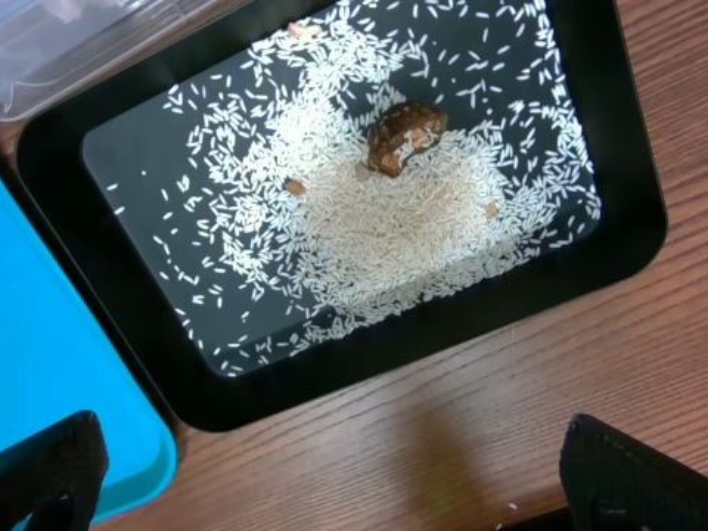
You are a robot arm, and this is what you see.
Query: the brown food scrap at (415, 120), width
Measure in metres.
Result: 0.026 m.
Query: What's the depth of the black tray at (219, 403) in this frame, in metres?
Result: 0.288 m.
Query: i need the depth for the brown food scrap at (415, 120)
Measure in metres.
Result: 0.230 m.
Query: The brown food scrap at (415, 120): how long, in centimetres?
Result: 4.3 cm.
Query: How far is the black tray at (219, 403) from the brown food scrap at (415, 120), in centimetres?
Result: 19.6 cm.
